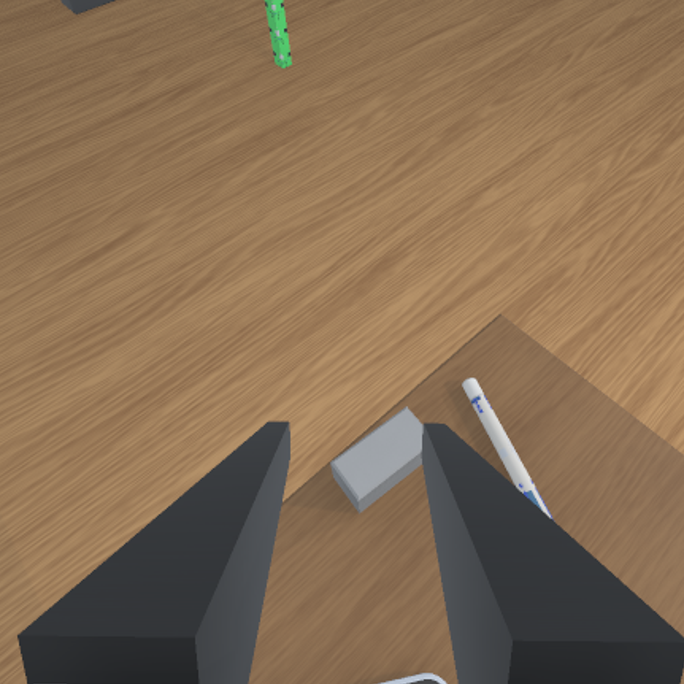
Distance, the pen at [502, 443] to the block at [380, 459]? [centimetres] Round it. 7 cm
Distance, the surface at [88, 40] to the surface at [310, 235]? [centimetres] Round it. 152 cm
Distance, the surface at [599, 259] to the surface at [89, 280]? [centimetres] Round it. 140 cm
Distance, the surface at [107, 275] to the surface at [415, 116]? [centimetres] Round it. 113 cm
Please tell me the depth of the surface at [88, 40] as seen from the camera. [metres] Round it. Approximately 2.08 m.
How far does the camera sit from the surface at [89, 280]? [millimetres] 1394 mm, roughly.
